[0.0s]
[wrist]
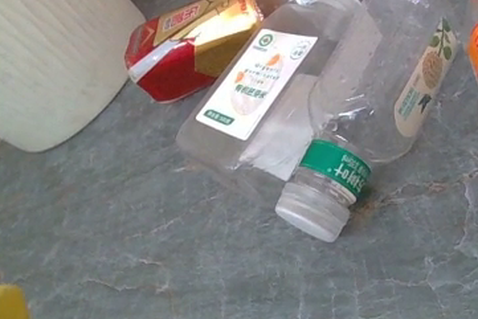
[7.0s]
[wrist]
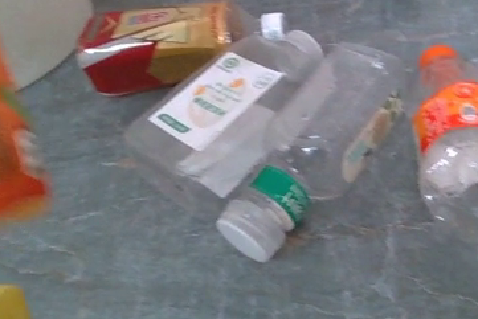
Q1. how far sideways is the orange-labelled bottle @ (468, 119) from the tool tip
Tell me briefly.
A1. 4.2 inches right.

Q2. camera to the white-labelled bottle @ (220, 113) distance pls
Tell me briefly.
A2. About 14.4 inches.

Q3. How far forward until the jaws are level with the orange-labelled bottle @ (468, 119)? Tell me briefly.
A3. Still 8.0 inches.

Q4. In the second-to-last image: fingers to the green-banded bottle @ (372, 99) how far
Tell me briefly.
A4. I'd put it at 8.2 inches.

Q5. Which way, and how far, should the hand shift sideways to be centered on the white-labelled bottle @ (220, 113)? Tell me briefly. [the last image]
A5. 1.8 inches left, roughly.

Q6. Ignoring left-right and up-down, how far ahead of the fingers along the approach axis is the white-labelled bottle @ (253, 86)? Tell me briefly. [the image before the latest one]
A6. Something like 10.4 inches.

